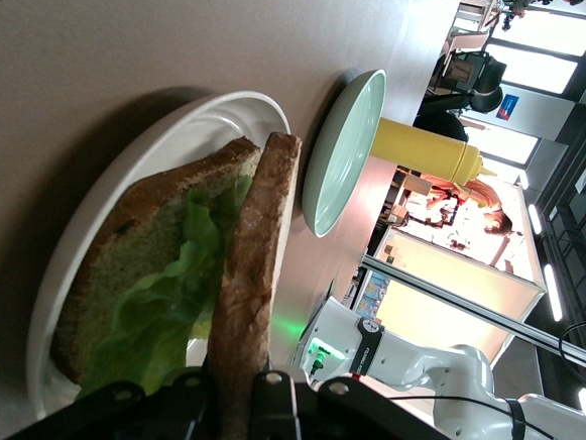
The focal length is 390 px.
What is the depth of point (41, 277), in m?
0.149
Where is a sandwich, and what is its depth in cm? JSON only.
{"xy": [181, 265], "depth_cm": 17.5}
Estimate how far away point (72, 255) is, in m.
0.123
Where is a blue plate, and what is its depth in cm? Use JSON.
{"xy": [358, 129], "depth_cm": 50.6}
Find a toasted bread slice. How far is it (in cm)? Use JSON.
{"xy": [237, 348], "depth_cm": 11.9}
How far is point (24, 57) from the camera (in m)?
0.114
